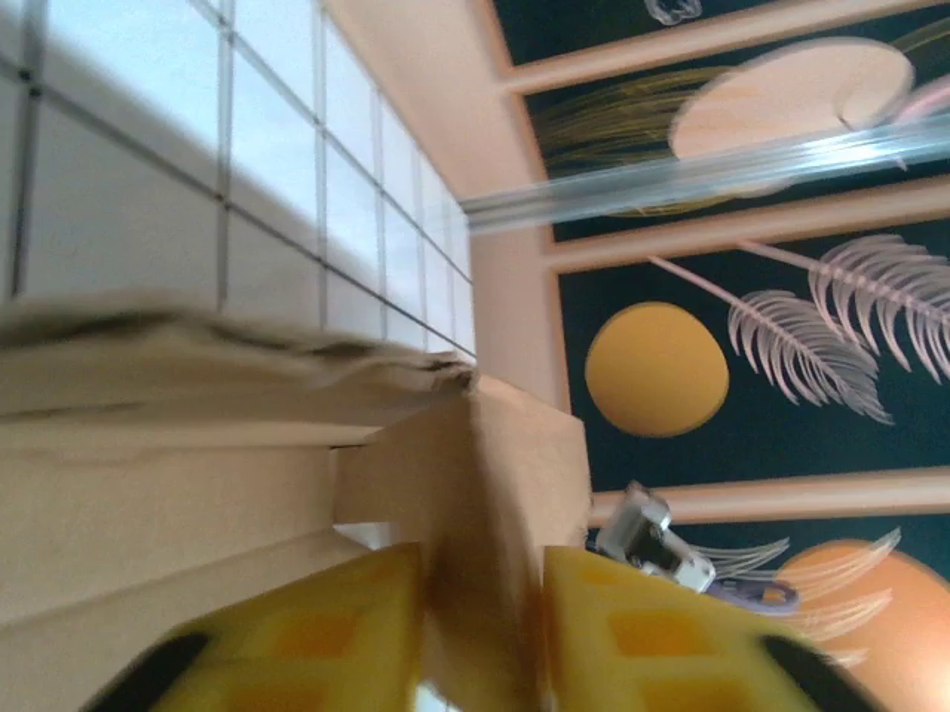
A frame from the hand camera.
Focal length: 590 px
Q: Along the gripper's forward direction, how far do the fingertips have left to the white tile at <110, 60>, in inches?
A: 7.7 inches from the fingertips.
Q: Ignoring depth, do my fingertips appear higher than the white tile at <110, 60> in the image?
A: No.
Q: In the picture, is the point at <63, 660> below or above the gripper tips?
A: The point at <63, 660> appears below the gripper tips in the picture.
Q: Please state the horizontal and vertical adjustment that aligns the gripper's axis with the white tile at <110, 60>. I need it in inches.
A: Move the gripper 5.9 inches to the left and 3.0 inches up.
